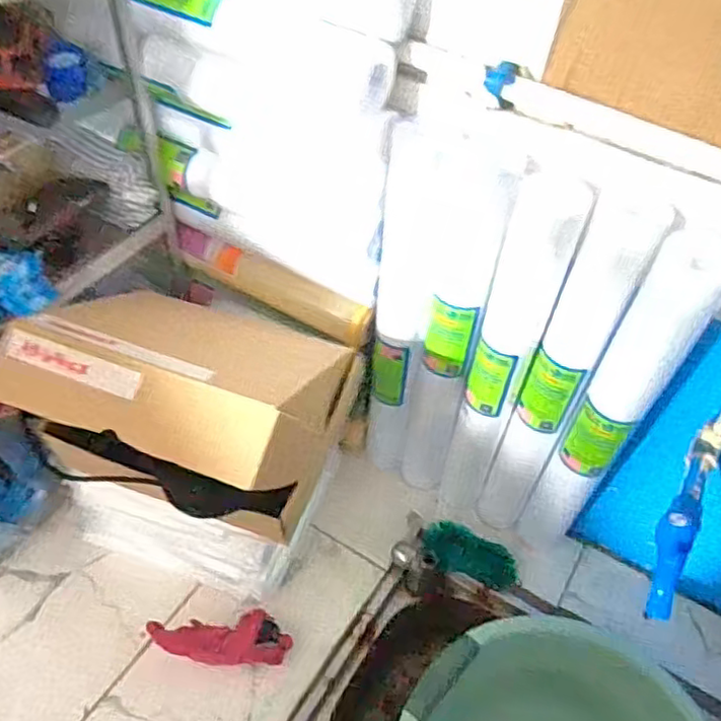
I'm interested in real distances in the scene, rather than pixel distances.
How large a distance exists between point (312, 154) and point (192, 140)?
0.521 ft

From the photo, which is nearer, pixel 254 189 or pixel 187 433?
pixel 187 433

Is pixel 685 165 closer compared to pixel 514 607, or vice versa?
pixel 685 165

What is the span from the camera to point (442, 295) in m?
0.689

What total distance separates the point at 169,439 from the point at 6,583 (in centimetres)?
43.3

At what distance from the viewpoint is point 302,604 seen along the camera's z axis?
2.620 ft

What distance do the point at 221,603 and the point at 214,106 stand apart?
57.0 cm

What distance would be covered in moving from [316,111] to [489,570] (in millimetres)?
588

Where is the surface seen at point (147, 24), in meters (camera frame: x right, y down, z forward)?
(-0.206, -0.326, 0.642)

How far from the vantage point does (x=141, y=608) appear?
0.779 m

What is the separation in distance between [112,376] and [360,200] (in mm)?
299

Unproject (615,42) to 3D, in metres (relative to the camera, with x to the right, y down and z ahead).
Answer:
(0.196, -0.244, 0.494)

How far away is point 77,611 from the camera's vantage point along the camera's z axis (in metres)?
0.775

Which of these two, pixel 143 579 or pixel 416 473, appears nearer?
pixel 143 579

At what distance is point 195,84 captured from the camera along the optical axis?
0.664 meters

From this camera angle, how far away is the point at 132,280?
816 mm

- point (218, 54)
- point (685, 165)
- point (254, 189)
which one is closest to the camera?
point (685, 165)

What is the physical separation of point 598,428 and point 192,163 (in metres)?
0.533

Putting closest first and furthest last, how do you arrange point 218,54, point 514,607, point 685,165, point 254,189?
point 685,165 < point 218,54 < point 254,189 < point 514,607

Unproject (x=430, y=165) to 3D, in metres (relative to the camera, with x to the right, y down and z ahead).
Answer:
(0.066, -0.181, 0.604)

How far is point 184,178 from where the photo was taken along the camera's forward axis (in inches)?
29.81

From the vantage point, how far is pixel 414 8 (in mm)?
567

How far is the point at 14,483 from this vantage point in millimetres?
812
